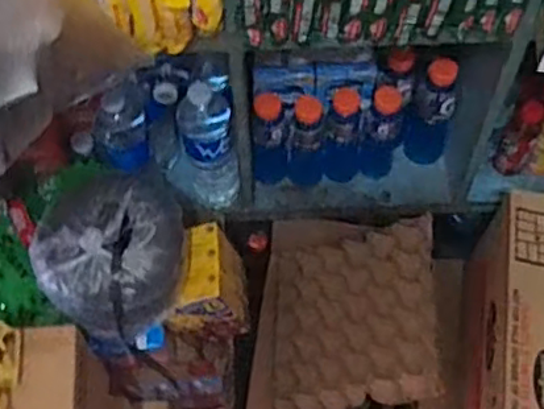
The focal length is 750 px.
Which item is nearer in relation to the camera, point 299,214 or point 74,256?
point 74,256

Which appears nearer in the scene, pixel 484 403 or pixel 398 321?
pixel 484 403

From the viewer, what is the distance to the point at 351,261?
1.22m

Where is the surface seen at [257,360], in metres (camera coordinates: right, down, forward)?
(-0.024, 0.260, 1.251)

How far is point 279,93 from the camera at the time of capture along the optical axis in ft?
3.59

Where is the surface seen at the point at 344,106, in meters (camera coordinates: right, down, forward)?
(0.106, -0.144, 1.098)

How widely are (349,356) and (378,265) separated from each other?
0.493 feet

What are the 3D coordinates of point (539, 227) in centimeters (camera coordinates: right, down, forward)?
(35.9, 3.1, 101.1)

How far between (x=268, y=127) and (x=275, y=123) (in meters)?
0.02

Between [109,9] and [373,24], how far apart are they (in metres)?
0.28

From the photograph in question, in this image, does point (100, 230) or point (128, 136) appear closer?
point (100, 230)

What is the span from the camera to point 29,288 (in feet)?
3.19

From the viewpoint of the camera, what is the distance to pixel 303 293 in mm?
1251

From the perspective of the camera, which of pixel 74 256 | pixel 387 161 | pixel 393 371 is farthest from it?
pixel 387 161

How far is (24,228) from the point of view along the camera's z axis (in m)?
1.01

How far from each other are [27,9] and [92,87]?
0.14 meters

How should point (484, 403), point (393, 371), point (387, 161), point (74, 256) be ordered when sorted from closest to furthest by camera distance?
1. point (74, 256)
2. point (484, 403)
3. point (393, 371)
4. point (387, 161)

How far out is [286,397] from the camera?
3.809ft

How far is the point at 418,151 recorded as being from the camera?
1215 mm

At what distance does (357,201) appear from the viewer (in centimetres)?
122.7

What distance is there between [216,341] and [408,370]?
0.28 meters

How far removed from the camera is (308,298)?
1.25 metres

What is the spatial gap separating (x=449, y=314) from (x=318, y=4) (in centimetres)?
62.8
